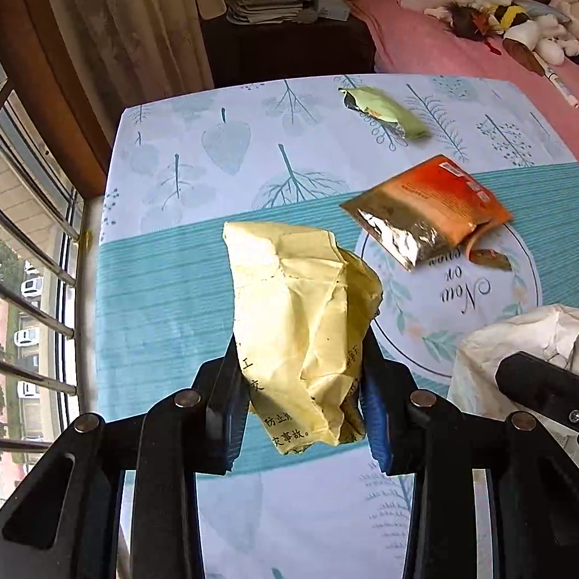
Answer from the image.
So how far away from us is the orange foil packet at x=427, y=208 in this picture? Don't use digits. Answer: Thirty centimetres
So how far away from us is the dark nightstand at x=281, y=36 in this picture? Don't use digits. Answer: Ninety-two centimetres
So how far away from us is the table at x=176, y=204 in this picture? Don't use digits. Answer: Thirty-three centimetres
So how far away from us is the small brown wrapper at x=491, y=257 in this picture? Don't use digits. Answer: Thirty-one centimetres
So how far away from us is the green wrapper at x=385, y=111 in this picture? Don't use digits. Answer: Thirty-seven centimetres
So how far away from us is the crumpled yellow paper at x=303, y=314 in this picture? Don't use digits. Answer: Nine centimetres
